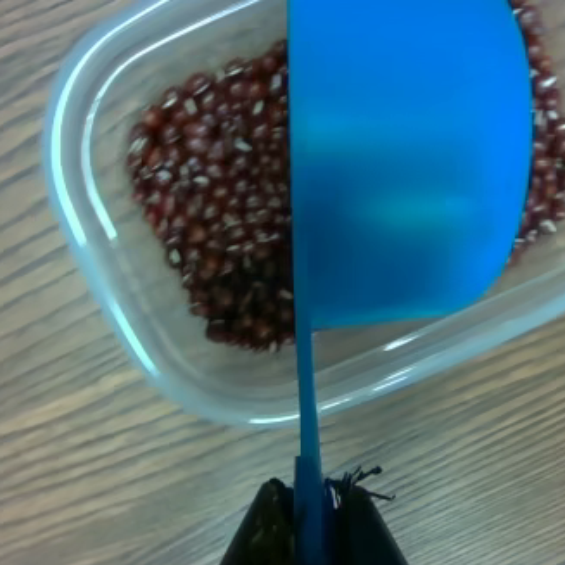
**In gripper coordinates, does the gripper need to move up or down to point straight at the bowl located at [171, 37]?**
up

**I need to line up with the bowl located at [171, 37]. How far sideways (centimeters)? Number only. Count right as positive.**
-3.9

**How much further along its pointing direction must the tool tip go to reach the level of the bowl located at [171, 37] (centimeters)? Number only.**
7.8

